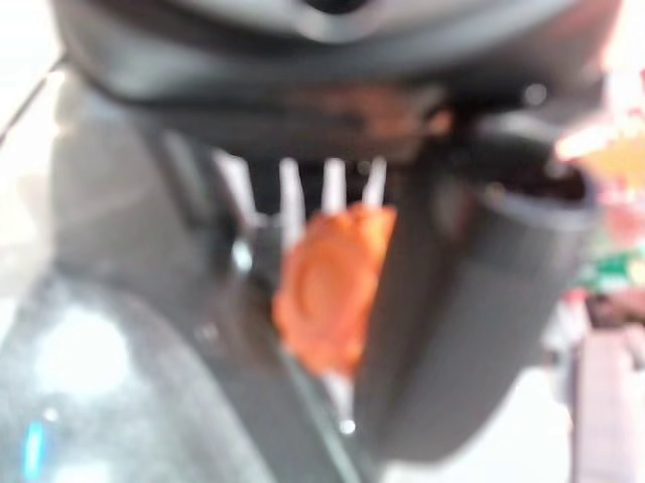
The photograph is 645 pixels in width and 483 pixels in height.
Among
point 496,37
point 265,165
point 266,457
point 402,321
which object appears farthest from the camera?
point 266,457

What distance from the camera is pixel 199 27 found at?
38 millimetres

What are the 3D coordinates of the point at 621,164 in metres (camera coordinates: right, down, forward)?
(0.294, -0.092, 0.312)

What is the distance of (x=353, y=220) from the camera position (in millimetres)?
128

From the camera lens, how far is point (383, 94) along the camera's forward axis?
4.6 cm

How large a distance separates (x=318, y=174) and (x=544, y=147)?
0.315 ft

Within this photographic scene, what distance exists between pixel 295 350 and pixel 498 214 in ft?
0.353

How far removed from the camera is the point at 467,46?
3.9 centimetres

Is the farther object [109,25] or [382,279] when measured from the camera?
[382,279]

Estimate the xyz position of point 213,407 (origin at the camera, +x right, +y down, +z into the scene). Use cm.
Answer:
(-8.0, 10.0, 19.8)

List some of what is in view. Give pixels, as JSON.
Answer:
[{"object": "fruit", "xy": [328, 287]}]

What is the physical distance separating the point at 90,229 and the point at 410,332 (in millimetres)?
244

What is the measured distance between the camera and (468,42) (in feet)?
0.128

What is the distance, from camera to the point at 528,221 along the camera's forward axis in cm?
4.3

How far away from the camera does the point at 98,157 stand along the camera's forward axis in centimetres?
20.6

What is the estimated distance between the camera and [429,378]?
0.063 metres

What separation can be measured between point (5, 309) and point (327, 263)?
0.293m

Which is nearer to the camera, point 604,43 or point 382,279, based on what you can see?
point 604,43
